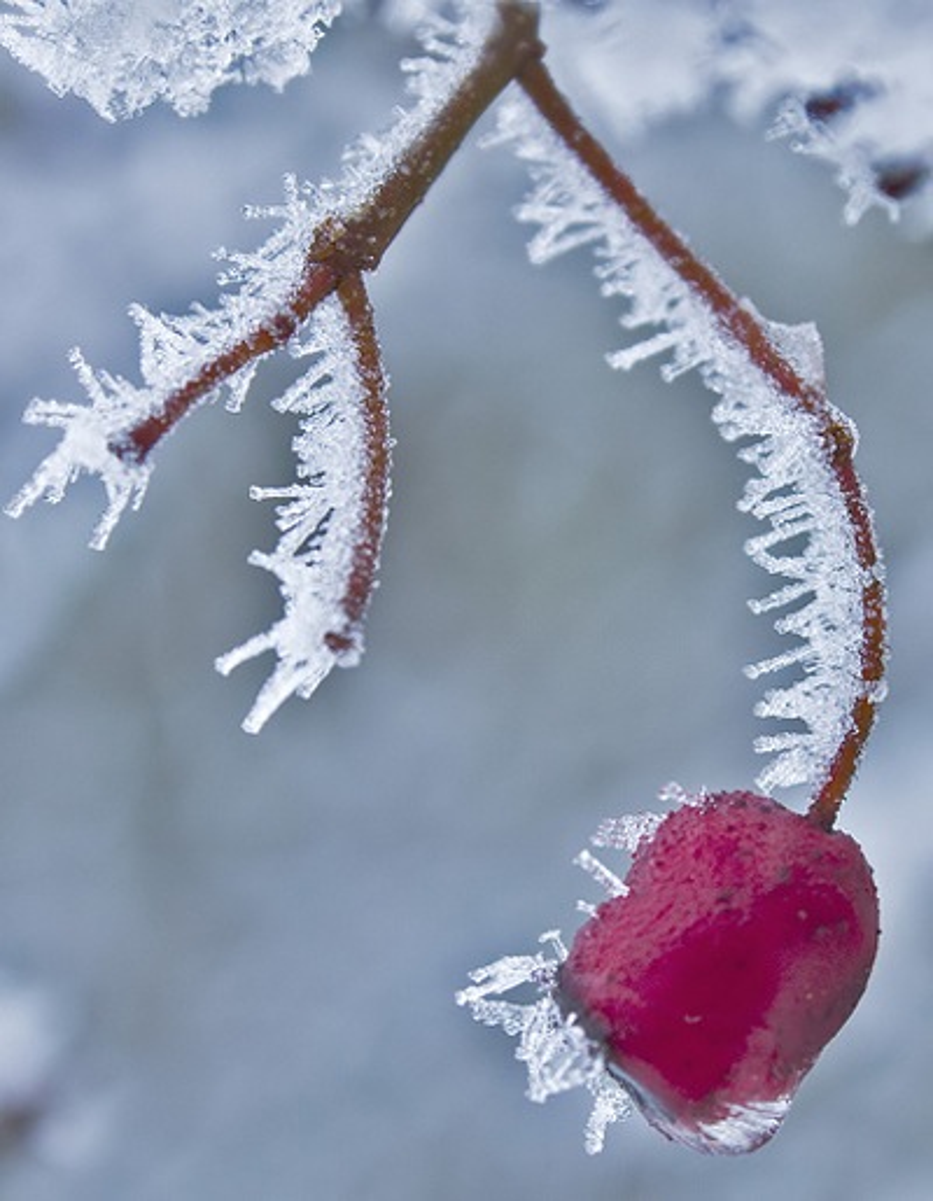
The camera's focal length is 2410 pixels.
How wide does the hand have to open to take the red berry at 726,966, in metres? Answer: 0.008 metres
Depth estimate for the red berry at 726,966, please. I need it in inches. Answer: 2.8 inches
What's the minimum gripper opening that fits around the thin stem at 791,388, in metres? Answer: 0.001 metres
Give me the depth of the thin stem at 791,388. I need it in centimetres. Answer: 7.0 centimetres
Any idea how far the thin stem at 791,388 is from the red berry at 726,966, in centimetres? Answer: 1.7 centimetres
